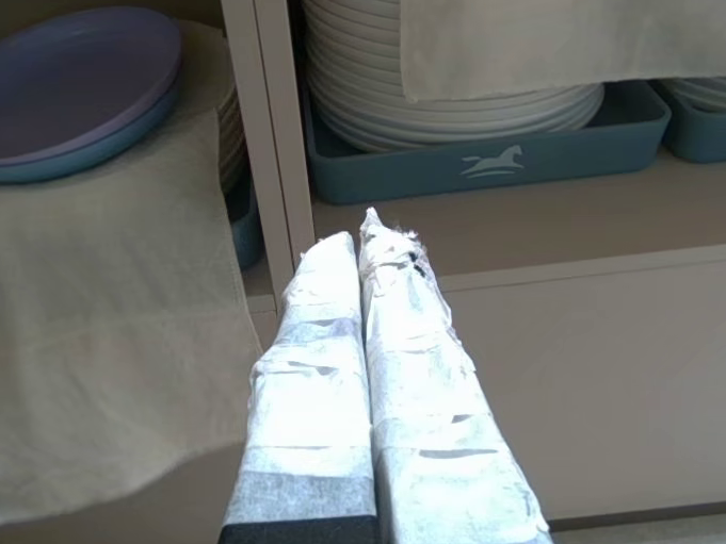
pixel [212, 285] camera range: 0.438 metres
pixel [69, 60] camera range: 0.527 metres
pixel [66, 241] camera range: 0.425 metres
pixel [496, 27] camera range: 0.435 metres
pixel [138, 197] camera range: 0.427 metres
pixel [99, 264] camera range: 0.431 metres
